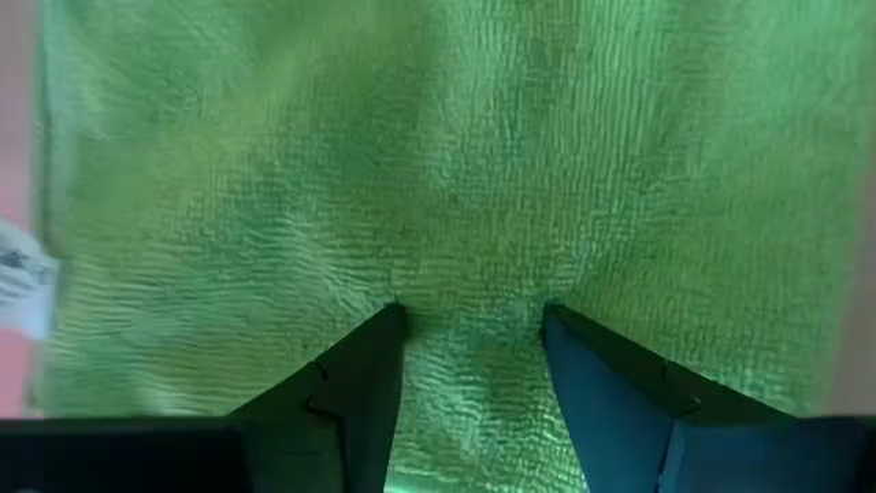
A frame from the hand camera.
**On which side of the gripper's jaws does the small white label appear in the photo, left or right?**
Left.

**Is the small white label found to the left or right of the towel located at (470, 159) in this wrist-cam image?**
Left.

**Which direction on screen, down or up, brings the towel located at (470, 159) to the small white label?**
Down.

